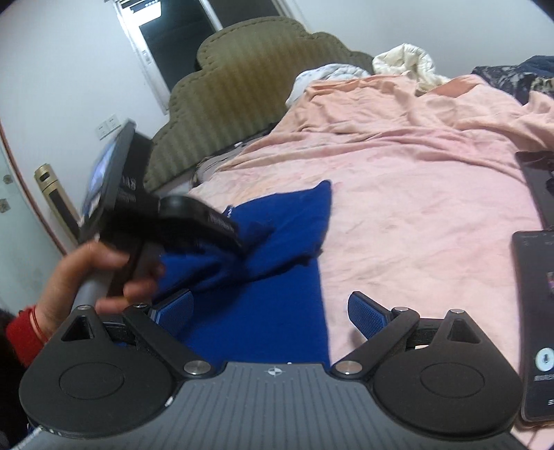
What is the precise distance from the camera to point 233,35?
1.299 metres

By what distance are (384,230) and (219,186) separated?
1.746 ft

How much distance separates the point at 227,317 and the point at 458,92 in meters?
0.562

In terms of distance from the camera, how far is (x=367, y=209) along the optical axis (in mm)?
282

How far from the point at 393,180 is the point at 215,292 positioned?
25.7 cm

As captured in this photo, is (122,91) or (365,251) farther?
(122,91)

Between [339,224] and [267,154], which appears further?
[267,154]

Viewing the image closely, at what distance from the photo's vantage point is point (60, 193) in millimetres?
1074

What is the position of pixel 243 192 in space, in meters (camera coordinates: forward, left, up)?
(0.520, 0.061, 0.080)

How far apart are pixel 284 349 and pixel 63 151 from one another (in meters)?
1.793

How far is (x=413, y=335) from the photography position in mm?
78

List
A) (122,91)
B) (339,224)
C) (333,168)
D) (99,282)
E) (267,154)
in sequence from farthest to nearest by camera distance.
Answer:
(122,91)
(267,154)
(333,168)
(339,224)
(99,282)

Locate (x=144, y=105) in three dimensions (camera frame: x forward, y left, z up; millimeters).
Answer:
(1316, 803, 787)

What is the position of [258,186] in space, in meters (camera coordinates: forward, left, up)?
(0.514, 0.031, 0.091)

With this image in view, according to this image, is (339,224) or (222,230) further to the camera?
(339,224)

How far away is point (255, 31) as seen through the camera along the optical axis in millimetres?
1331

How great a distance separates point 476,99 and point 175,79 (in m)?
1.628

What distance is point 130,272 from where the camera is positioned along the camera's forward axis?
185 millimetres

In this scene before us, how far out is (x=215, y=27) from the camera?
1292 millimetres

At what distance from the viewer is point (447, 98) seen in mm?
355

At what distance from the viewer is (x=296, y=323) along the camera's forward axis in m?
0.193

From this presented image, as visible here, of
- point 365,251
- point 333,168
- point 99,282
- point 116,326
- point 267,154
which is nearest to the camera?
point 116,326

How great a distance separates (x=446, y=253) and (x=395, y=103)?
0.497m
